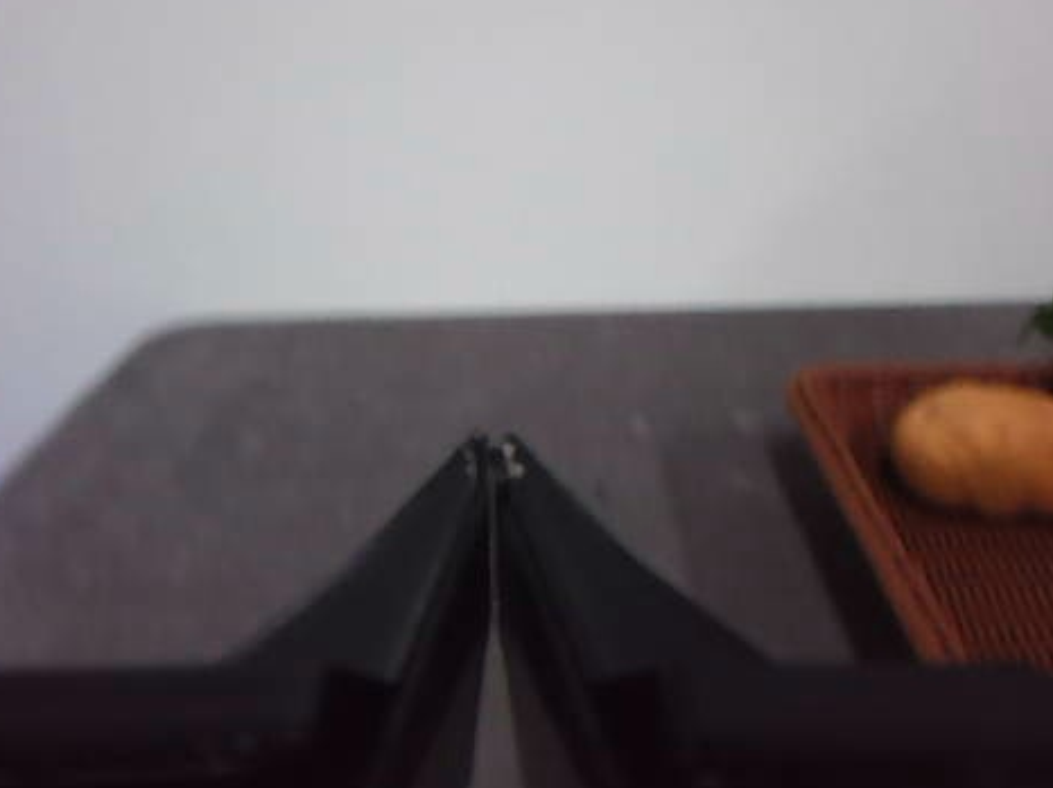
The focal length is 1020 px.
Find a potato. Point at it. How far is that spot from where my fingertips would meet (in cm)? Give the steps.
Where the fingertips would meet: at (490, 470), depth ≈ 13.3 cm
Potato: at (995, 448), depth ≈ 47.4 cm
Ahead = object depth - fingertip depth = 47.4 - 13.3 = 34.1 cm
Right of the fingertips ≈ 23.2 cm
Down from the fingertips ≈ 5.8 cm
Total distance = sqrt(ahead^2 + right^2 + down^2) = sqrt(34.1^2 + 23.2^2 + 5.8^2) = 41.6 cm
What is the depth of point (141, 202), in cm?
77.7
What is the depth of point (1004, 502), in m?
0.480
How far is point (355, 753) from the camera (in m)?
0.063
